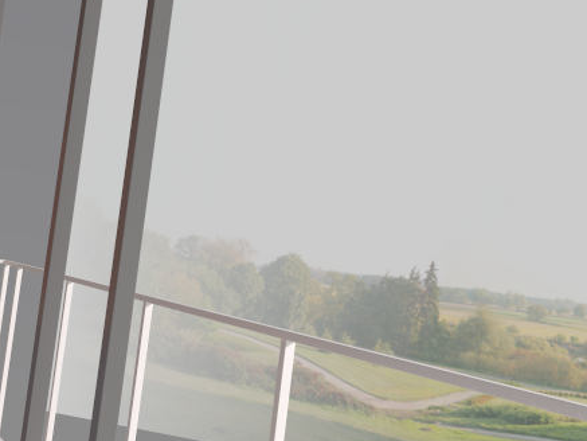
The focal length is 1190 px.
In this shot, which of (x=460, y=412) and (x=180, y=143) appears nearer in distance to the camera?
(x=460, y=412)

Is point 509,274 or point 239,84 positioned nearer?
point 509,274

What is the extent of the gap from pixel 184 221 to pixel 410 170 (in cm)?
475

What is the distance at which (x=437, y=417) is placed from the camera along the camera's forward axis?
2289 centimetres

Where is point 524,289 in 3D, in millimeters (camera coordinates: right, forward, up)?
(4219, 22623, -1251)

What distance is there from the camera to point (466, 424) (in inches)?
895

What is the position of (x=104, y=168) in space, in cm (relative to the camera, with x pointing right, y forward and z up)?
(-403, 2514, 110)

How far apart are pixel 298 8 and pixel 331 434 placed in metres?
8.48

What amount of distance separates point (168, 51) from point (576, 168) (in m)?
8.57

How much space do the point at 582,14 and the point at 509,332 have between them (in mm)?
6074

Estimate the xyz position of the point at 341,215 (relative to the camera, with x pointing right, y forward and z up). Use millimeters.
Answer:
(935, 23669, 101)

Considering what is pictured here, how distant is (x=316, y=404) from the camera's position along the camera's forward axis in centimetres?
2353

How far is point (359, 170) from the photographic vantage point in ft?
77.5

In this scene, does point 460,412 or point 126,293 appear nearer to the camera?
point 126,293

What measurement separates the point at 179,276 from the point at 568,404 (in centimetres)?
2257

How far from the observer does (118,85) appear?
82.7ft

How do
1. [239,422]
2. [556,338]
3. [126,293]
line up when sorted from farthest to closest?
1. [239,422]
2. [556,338]
3. [126,293]

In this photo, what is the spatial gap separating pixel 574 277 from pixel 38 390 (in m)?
20.7

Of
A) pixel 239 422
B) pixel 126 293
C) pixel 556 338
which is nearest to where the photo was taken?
pixel 126 293

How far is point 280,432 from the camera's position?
10.7 ft

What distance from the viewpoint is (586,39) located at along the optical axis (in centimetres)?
2265

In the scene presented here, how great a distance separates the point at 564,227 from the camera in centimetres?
2251

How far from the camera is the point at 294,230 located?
78.4 feet
